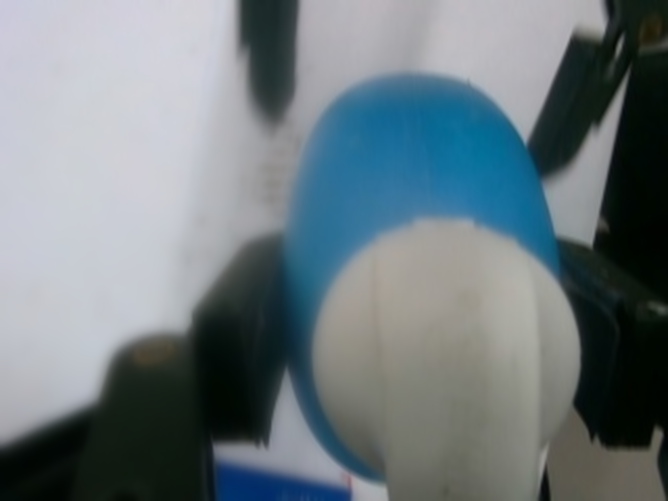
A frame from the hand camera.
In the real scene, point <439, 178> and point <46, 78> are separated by 0.384 m, point to point.
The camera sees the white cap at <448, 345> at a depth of 0.055 m.
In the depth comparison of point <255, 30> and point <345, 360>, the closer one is point <345, 360>.
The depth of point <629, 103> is 0.427 m.
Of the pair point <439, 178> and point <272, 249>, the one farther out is point <272, 249>.
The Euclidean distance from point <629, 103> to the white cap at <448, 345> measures 0.492 m.
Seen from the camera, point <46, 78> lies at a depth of 0.356 m.
